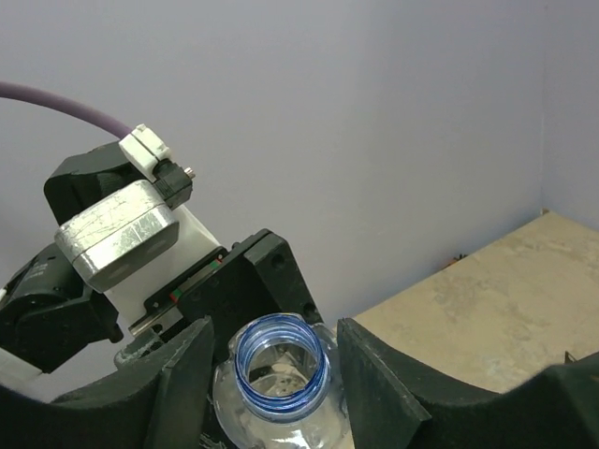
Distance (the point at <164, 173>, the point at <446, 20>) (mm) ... 608
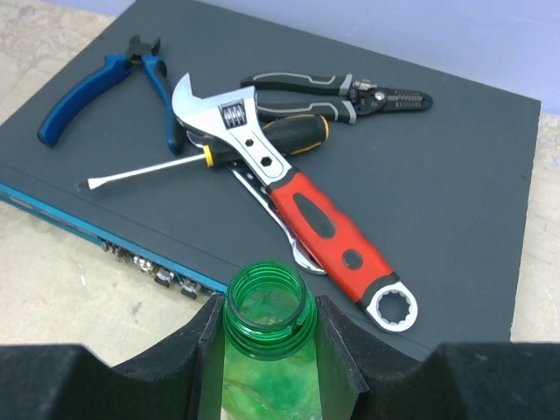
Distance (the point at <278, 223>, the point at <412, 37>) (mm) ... 257
